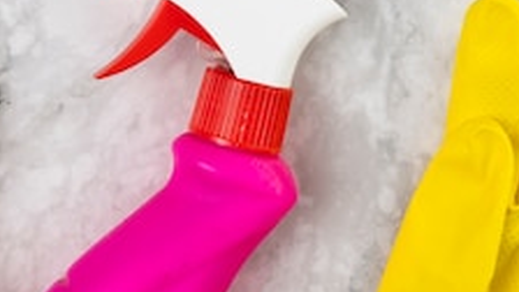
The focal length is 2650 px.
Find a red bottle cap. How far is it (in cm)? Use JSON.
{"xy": [239, 112], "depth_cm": 94.8}
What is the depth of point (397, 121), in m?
0.99
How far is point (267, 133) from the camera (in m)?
0.95
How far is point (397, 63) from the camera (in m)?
0.99
